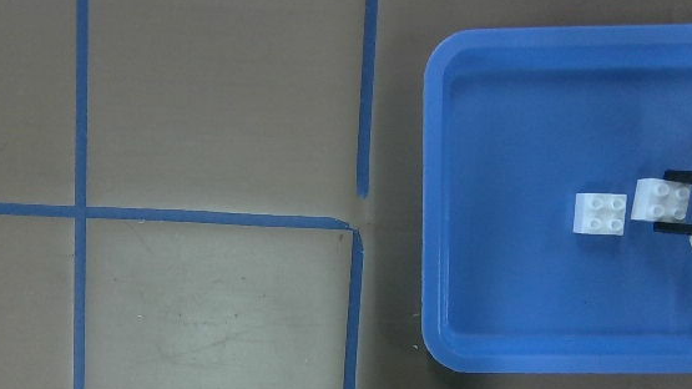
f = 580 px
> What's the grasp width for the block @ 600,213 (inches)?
Looks like 1.5 in.
